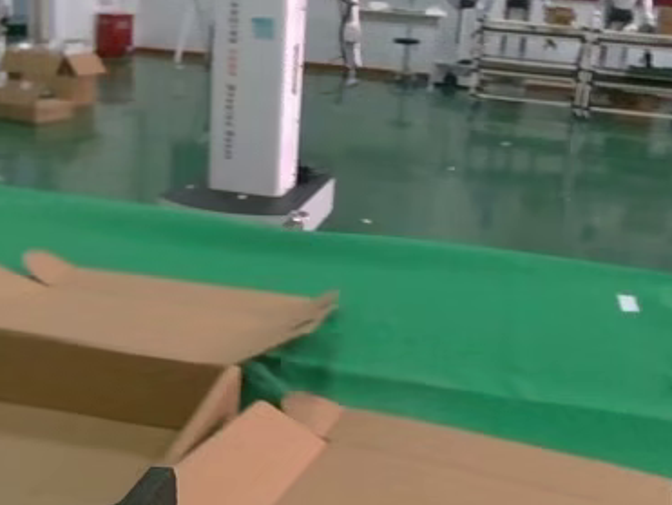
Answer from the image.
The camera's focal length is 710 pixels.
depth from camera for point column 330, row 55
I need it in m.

6.314 m

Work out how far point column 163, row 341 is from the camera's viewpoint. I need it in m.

0.526 m

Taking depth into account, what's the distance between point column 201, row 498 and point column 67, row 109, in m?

5.030 m

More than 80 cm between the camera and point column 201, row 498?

no

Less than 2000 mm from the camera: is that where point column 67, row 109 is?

no

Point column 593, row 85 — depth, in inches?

225.9 in

